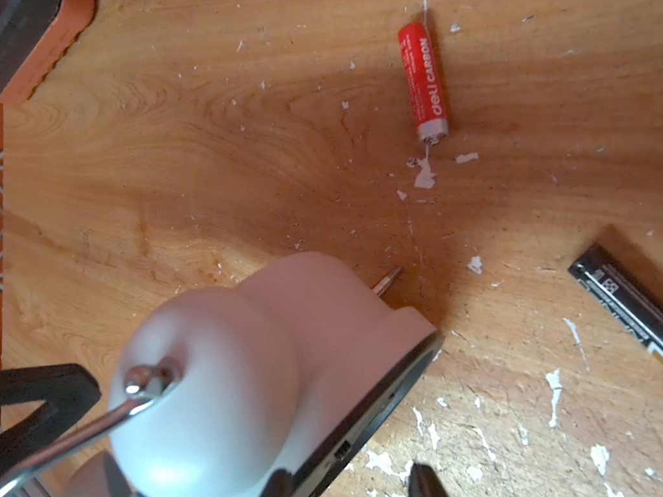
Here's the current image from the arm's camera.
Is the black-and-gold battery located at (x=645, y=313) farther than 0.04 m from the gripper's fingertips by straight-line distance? Yep
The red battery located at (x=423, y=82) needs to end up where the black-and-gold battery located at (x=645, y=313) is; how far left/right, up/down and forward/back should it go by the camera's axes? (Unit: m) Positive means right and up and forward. (0.065, -0.085, -0.044)
